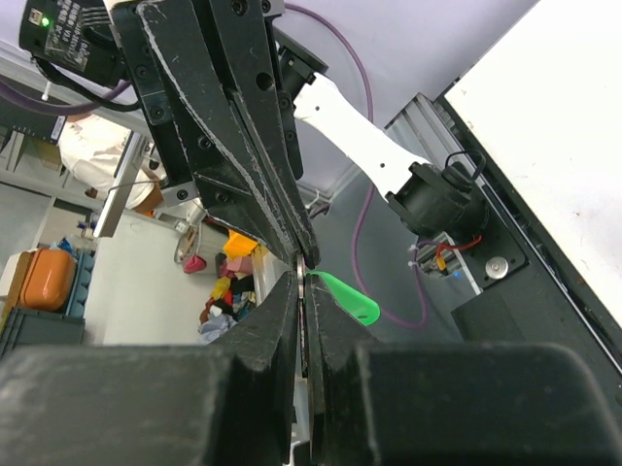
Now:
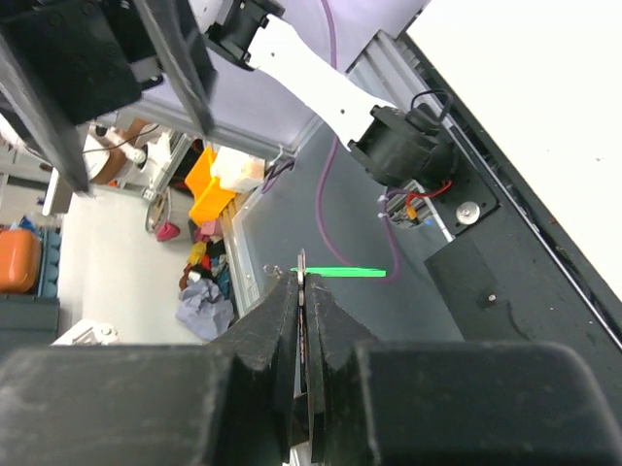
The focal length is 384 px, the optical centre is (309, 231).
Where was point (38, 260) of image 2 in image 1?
[71, 281]
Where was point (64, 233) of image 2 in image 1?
[98, 257]
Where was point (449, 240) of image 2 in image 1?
[477, 293]
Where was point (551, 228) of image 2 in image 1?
[579, 289]
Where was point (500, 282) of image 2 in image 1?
[527, 337]
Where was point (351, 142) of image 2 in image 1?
[389, 193]
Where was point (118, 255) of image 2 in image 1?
[145, 283]
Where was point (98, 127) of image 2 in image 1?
[152, 161]
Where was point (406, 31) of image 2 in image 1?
[444, 95]
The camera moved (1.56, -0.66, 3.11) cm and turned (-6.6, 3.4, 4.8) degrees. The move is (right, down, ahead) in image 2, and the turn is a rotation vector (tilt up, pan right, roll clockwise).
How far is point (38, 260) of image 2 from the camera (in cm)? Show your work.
Same point in image 1: (71, 281)
Lens distortion: small
Without the rotation = (71, 281) rotated by (6.6, -3.4, -4.8) degrees = (45, 259)
Shift in x = 45 - 38 = 7 px, too small to triangulate
Estimated depth: about 205.2 cm
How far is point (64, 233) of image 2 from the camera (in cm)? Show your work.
Same point in image 1: (98, 257)
Lens distortion: small
Without the rotation = (98, 257) rotated by (6.6, -3.4, -4.8) degrees = (69, 232)
Shift in x = 69 - 64 = 5 px, too small to triangulate
Estimated depth: about 229.5 cm
